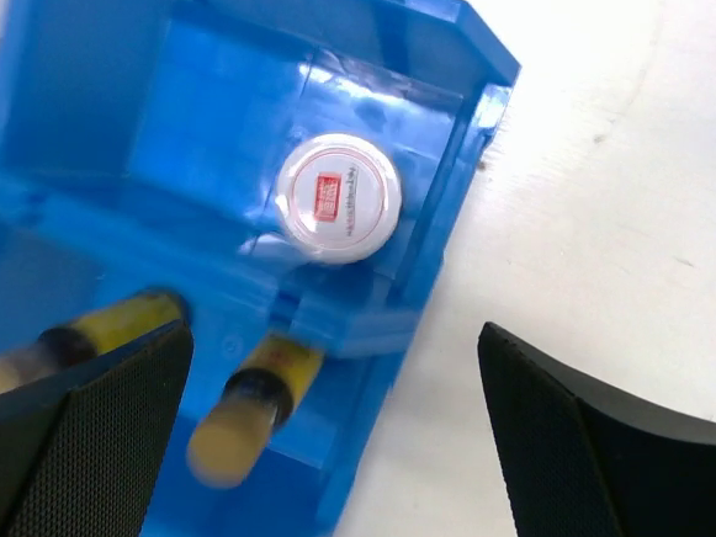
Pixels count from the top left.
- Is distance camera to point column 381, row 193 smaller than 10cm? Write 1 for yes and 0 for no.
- 0
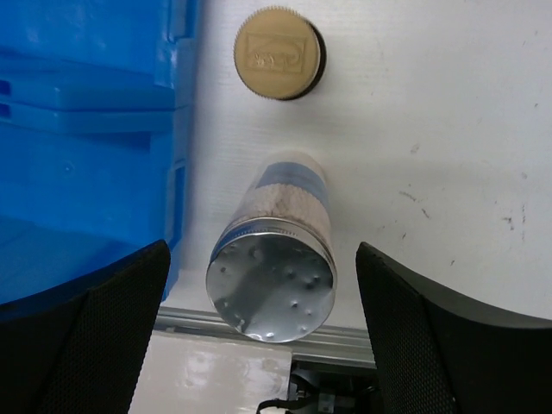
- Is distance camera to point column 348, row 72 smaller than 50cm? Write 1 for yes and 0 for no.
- 1
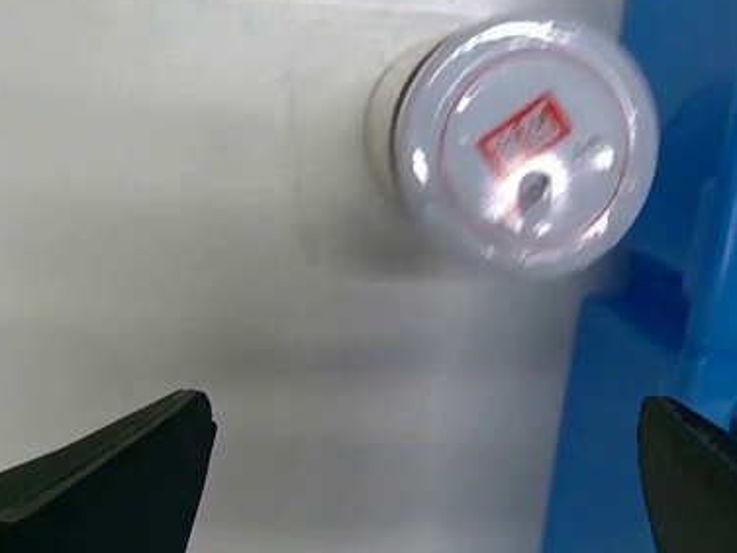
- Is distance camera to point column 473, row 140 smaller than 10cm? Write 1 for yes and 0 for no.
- 0
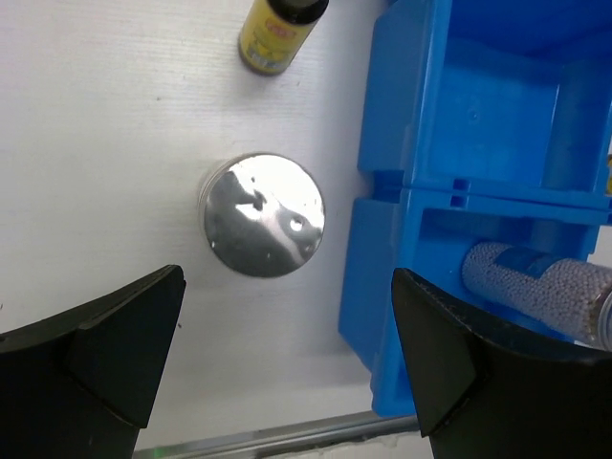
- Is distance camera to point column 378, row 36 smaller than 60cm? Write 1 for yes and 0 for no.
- 1
